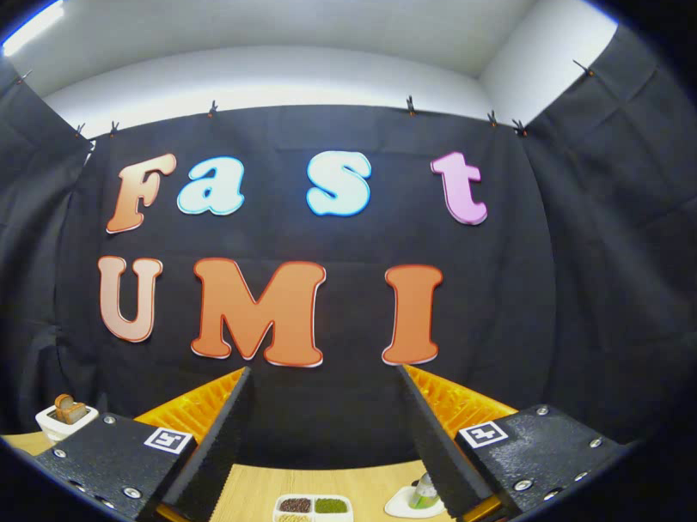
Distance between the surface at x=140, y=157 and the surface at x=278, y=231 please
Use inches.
26.3

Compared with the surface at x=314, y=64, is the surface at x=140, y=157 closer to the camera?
yes

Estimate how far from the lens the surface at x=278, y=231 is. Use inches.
28.8

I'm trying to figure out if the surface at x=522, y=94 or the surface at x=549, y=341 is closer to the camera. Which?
surface at x=549, y=341

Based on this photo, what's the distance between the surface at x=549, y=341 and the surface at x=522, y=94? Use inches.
62.1

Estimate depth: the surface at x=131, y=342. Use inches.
24.6

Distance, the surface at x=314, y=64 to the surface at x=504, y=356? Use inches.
69.1

